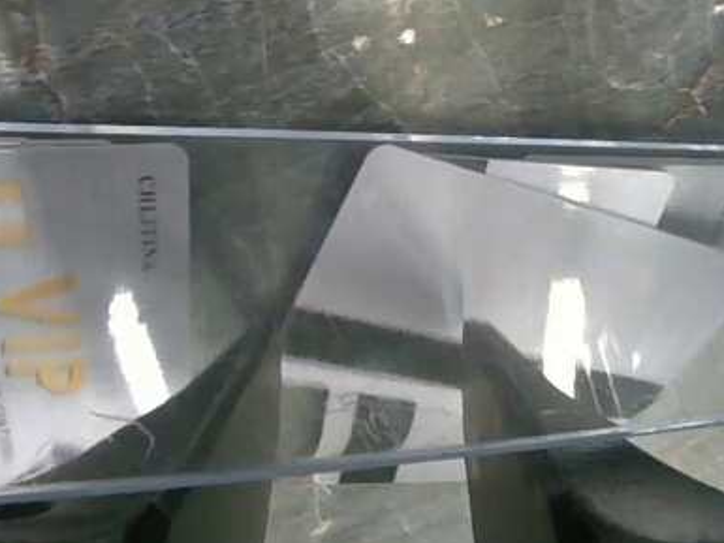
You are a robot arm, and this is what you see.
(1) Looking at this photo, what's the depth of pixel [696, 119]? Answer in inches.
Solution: 5.8 inches
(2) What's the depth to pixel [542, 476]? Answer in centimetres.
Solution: 8.1 centimetres
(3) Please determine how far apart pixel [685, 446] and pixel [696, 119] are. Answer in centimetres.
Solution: 11.5 centimetres
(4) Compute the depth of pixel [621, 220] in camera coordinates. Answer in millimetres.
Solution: 153 millimetres
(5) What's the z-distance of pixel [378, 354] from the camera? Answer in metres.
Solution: 0.155 metres
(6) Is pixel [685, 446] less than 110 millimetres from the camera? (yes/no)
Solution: No
